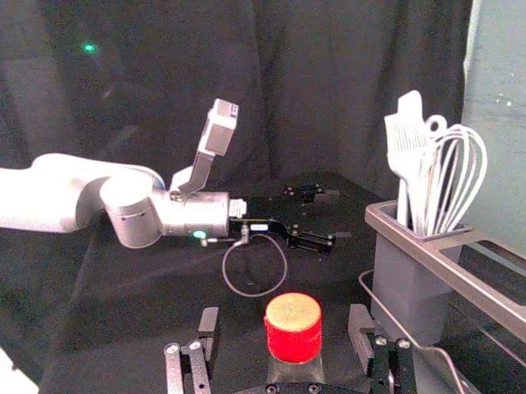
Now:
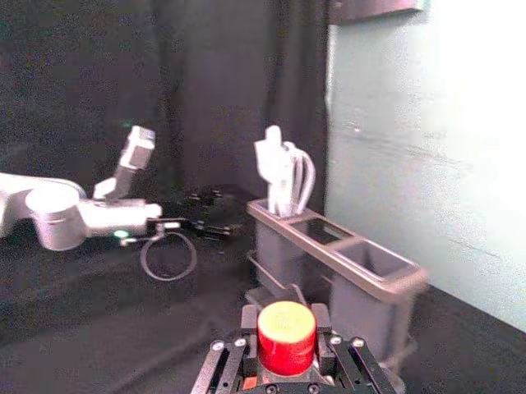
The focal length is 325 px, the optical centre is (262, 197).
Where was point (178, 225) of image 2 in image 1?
[267, 227]
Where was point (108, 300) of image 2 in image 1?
[182, 311]
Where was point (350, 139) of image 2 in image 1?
[497, 117]
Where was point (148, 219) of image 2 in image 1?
[230, 219]
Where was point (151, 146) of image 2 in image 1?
[234, 125]
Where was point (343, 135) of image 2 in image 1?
[486, 112]
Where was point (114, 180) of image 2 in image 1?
[191, 168]
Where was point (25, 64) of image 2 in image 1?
[121, 44]
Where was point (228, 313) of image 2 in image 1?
[326, 354]
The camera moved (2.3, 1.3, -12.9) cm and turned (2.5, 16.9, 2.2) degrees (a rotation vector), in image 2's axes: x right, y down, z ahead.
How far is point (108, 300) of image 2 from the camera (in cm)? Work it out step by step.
Same point in image 1: (182, 311)
Lens distortion: small
Without the rotation = (182, 311) rotated by (-2.5, -16.9, -2.2) degrees = (72, 349)
Shift in y = 349 - 300 = 49 px
Pixels from centre = 349 - 197 = 152 px
Depth = (focal length * move down - pixels from centre * move ahead) / shift = (325 * 1.3 - 152 * (-12.9)) / 49 = (422.5 - (-1960.8)) / 49 = 2383.3 / 49 = 48.6 cm
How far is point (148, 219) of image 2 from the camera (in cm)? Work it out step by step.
Same point in image 1: (230, 219)
Lens distortion: small
Without the rotation = (230, 219) rotated by (-2.5, -16.9, -2.2) degrees = (128, 239)
Shift in x = 128 - 148 = -20 px
Pixels from centre = 128 - 262 = -134 px
Depth = (focal length * move right - pixels from centre * move ahead) / shift = (325 * 2.3 - (-134) * (-12.9)) / (-20) = (747.5 - 1728.6) / (-20) = -981.1 / (-20) = 49.1 cm
